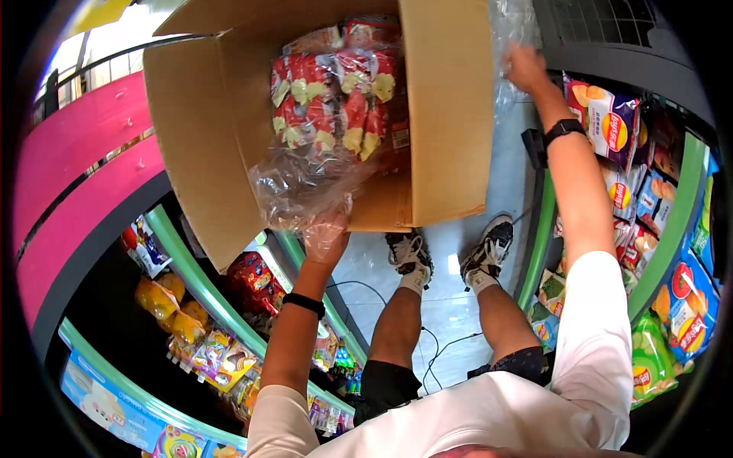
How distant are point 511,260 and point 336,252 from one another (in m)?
0.69

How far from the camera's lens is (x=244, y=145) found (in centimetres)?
39.5

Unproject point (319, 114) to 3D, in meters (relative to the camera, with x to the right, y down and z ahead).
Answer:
(-0.104, -0.226, 0.429)

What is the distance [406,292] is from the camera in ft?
2.11

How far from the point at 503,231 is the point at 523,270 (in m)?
0.28

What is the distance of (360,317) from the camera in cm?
116.1

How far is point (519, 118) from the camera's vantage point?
49.5 centimetres

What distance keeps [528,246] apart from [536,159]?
1.838ft

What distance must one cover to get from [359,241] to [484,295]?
126.0 centimetres

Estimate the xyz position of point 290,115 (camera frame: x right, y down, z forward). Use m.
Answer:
(-0.179, -0.244, 0.457)

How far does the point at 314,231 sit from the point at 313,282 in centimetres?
10.3

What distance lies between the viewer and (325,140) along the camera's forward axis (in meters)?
0.46

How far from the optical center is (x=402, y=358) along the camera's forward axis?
42.6 cm

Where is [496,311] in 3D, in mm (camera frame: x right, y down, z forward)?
(299, 206, 479)

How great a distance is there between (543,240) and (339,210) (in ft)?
1.91

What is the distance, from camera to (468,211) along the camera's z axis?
435 millimetres

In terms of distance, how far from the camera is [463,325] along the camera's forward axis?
3.527 feet

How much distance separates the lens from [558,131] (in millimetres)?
238
